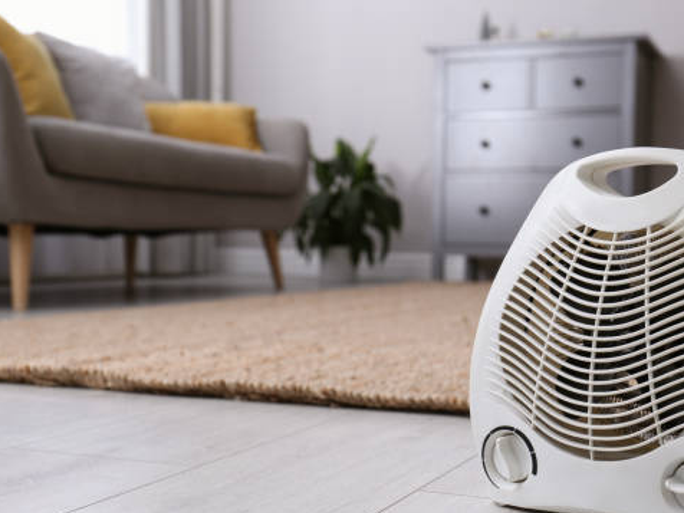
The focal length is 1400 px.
What's the range from the camera to the sofa seat cushion at pixel (158, 160)?
[A] 14.4 feet
[B] 6.8 feet
[C] 3.2 feet
[D] 30.9 feet
=> [A]
If you measured the gray throw pillow at pixel (98, 85) with a tape, what would you get along its longest side?
[A] 1.7 feet
[B] 3.0 feet
=> [A]
If I'm looking through this camera, how far away is the gray throw pillow at pixel (98, 85)?
[A] 9.2 feet
[B] 5.3 feet
[C] 27.8 feet
[D] 16.0 feet
=> [D]
